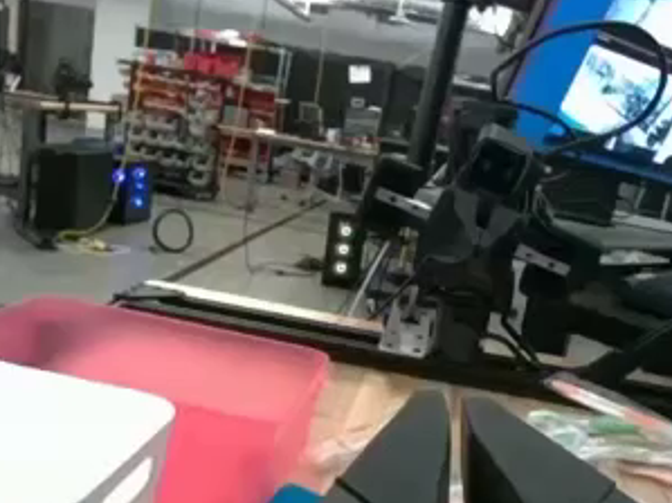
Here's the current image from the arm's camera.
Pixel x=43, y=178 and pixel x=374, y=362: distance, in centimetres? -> about 321.1cm
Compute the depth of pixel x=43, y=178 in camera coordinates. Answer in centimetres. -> about 349.0cm
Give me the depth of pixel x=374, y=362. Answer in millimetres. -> about 622mm
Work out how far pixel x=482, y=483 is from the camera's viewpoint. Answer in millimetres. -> about 88mm
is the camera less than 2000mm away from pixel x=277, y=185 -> no
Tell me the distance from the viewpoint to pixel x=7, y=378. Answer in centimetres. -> about 40.4cm
